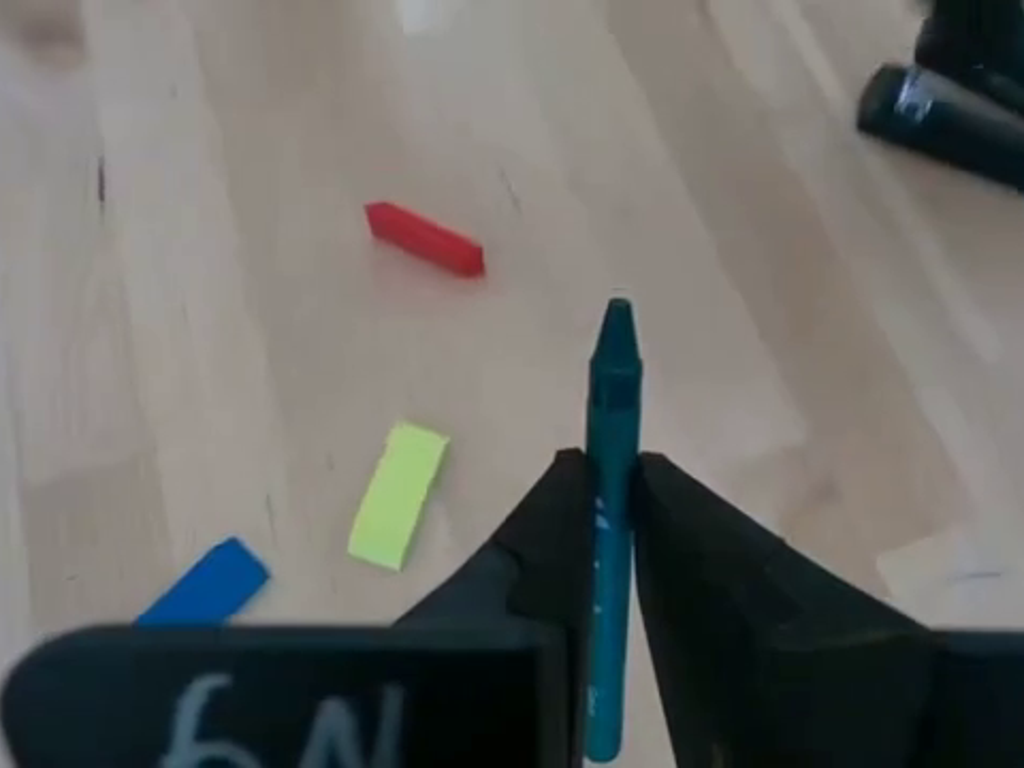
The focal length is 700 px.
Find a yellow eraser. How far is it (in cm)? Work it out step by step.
Location: (414, 451)
Endpoints: (370, 562), (422, 427)
Size in pixels = √((422 - 370)² + (562 - 427)²) = 145 px
Actual size ≈ 5.0 cm
Distance = focal length × actual size / size in pixels = 700 × 5.0 / 145 = 24.1 cm
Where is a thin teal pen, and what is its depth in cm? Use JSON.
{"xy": [617, 370], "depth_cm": 10.2}
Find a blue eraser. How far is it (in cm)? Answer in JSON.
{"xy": [225, 579], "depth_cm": 23.3}
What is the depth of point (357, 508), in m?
0.25
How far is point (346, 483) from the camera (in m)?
0.25
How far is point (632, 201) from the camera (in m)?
0.30
